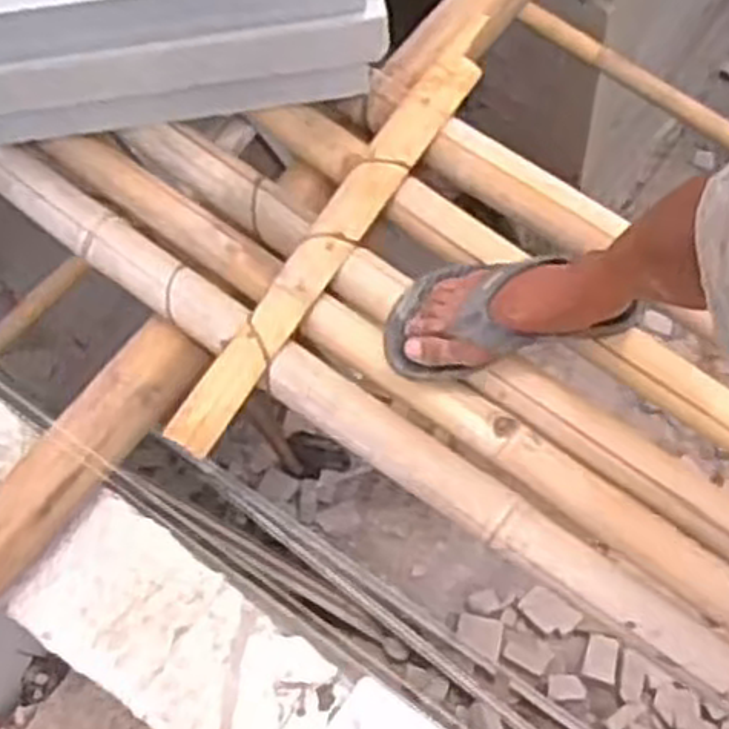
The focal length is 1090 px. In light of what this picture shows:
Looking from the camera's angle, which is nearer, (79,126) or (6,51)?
(6,51)

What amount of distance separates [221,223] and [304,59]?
7.51 inches

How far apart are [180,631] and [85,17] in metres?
0.596

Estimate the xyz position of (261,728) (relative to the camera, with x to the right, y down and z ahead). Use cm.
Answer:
(-9.8, 35.2, 106.8)

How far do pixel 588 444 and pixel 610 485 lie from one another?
0.146 ft

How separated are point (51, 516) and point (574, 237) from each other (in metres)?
0.607

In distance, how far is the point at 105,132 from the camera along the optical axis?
1.183 meters

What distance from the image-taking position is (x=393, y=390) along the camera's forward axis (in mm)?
1071

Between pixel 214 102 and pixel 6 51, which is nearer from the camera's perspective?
pixel 6 51

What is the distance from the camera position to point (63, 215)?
3.761 ft

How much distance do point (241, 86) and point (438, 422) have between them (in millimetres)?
403

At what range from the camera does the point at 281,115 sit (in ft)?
3.860

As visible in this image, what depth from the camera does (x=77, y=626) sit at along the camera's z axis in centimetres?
112.8

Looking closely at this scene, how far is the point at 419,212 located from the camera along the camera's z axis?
1141 millimetres

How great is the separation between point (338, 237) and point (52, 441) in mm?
357

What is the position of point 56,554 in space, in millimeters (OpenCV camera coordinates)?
(-315, 195, 1148)

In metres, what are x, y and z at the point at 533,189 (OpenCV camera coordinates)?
(0.179, -0.185, 1.135)

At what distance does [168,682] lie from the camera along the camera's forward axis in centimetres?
110.0

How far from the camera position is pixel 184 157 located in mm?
1169

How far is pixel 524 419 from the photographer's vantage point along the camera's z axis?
41.33 inches
